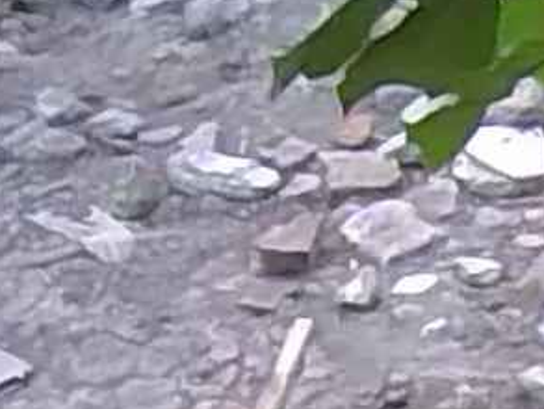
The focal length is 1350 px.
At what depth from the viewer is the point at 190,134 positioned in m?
1.732

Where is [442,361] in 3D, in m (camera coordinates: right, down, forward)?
(0.167, 0.154, 1.327)

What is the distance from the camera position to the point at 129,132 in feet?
5.759

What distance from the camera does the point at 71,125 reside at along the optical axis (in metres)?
1.765

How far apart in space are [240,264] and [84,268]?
0.175 m

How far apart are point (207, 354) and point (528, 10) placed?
28.60 inches

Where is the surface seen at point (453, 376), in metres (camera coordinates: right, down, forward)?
(0.175, 0.165, 1.305)

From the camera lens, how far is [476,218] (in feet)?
5.010

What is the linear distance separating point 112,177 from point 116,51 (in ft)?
1.129

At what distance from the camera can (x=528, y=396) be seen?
127.0 cm

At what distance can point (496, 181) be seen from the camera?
156.7cm

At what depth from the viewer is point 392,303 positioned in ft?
4.681

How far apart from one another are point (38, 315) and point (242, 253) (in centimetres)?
23.8

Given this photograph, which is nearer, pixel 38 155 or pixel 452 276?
pixel 452 276

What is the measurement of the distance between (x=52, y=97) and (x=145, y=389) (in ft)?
2.064

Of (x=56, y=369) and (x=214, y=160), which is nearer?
(x=56, y=369)

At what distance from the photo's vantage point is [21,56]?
6.618 feet

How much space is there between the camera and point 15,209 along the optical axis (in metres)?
1.621

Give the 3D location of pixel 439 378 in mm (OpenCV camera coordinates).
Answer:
(161, 167, 1306)

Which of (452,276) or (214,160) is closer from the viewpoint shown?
(452,276)

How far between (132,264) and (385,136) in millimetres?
390
